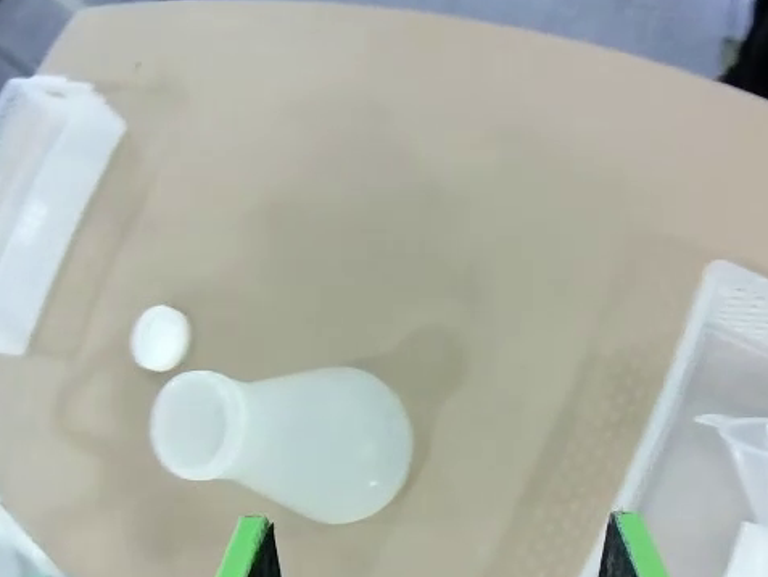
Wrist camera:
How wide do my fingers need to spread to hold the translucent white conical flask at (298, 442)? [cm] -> Probably around 6.6 cm.
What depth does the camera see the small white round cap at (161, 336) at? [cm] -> Its depth is about 44.8 cm.
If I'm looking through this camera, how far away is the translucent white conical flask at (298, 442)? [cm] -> I'd estimate 27.3 cm.
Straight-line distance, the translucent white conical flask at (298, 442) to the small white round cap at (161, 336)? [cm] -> roughly 24.3 cm
